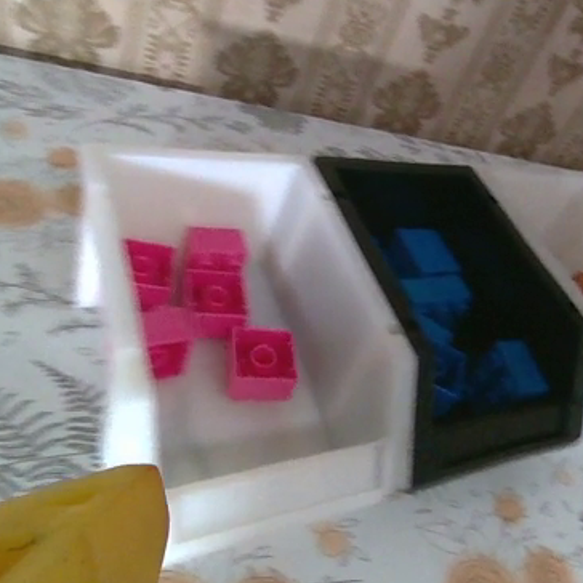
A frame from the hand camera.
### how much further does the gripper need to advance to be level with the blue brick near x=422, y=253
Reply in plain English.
Approximately 11.7 inches.

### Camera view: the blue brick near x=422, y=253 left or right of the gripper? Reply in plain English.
From what I can see, right.

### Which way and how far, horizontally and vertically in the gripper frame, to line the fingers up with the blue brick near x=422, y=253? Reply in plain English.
Move 1.1 inches to the right and 3.9 inches down.

